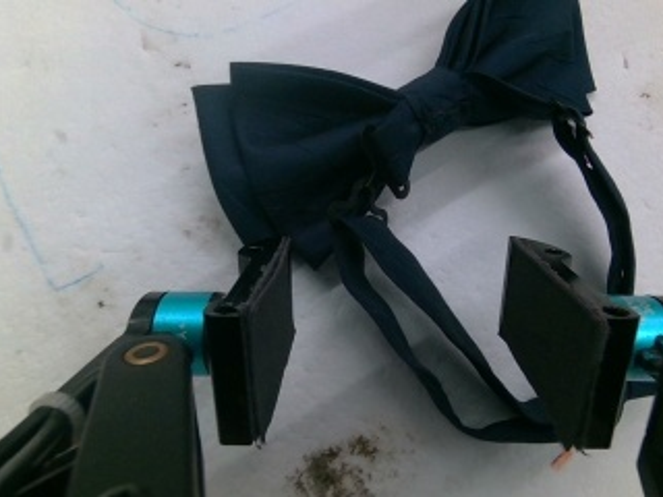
depth to the point at [81, 257]:
0.122 m.
depth to the point at [311, 69]:
0.109 m.
depth to the point at [125, 56]:
0.141 m.
depth to the point at [228, 384]:
0.070 m.
depth to the point at [398, 386]:
0.114 m.
depth to the point at [587, 371]:
0.066 m.
the point at [527, 172] distance to camera:
0.130 m.
